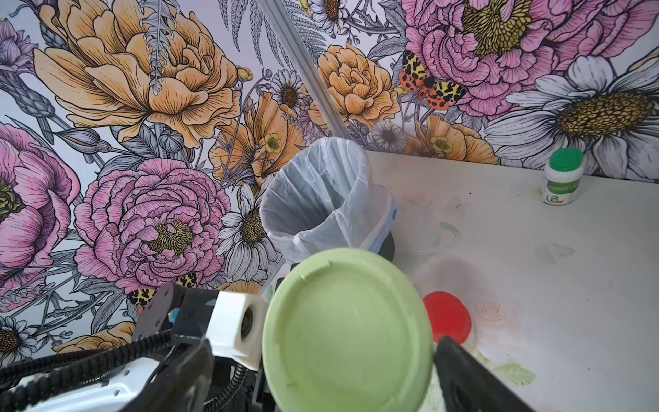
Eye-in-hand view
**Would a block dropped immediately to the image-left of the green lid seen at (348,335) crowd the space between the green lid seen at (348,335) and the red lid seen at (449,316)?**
no

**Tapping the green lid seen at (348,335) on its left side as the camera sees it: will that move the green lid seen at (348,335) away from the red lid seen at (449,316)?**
no

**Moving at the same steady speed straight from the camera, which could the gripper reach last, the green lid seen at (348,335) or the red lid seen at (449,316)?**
the red lid

